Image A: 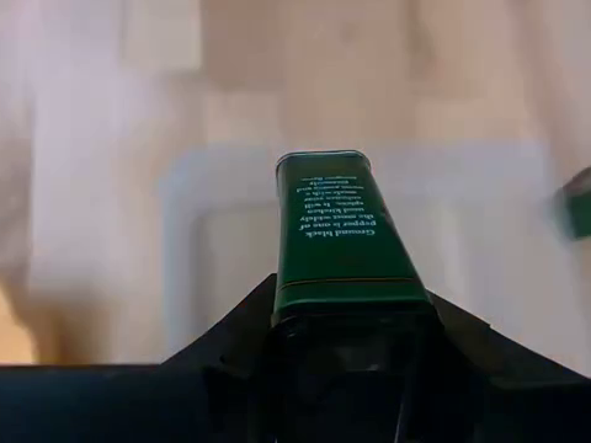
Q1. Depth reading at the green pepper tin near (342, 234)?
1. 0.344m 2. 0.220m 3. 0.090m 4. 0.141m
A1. 3. 0.090m

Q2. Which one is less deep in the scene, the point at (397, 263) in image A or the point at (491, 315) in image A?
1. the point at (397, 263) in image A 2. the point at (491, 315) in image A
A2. 1. the point at (397, 263) in image A

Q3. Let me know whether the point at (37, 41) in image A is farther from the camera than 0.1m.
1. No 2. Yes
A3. 2. Yes

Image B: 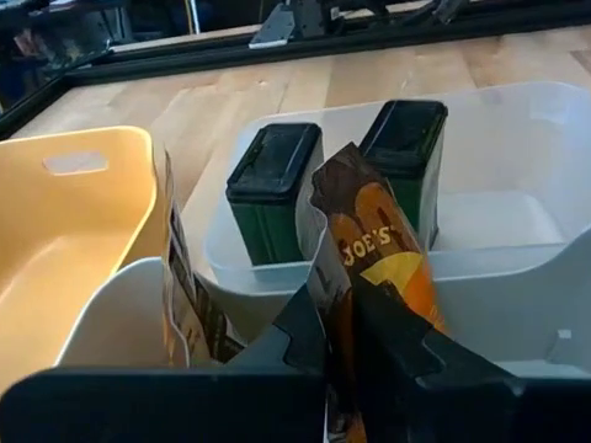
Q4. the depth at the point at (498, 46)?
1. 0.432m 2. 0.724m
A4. 1. 0.432m

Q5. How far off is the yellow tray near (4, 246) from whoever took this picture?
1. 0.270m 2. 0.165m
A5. 1. 0.270m

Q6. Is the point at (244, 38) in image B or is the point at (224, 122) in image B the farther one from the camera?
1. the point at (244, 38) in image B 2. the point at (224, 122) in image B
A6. 1. the point at (244, 38) in image B

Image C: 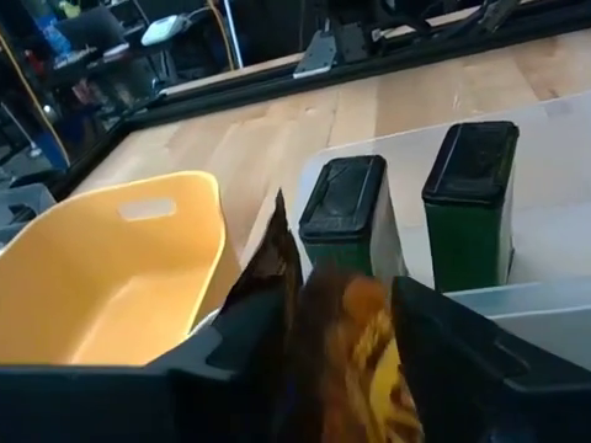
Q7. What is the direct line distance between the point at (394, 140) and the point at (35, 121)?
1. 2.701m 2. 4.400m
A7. 1. 2.701m

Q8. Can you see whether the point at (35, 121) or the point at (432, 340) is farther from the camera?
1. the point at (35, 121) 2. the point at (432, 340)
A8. 1. the point at (35, 121)

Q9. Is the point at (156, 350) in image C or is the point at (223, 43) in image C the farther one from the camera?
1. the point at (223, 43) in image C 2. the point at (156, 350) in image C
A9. 1. the point at (223, 43) in image C

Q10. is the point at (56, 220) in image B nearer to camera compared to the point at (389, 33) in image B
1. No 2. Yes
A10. 2. Yes

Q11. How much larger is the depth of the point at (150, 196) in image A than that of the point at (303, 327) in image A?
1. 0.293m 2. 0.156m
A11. 2. 0.156m

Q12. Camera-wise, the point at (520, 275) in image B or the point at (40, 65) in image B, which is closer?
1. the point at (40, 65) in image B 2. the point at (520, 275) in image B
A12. 2. the point at (520, 275) in image B

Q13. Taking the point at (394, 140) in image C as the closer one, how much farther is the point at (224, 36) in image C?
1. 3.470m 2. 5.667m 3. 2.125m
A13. 3. 2.125m

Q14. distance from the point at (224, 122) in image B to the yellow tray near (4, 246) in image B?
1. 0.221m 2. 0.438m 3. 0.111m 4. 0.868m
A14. 1. 0.221m

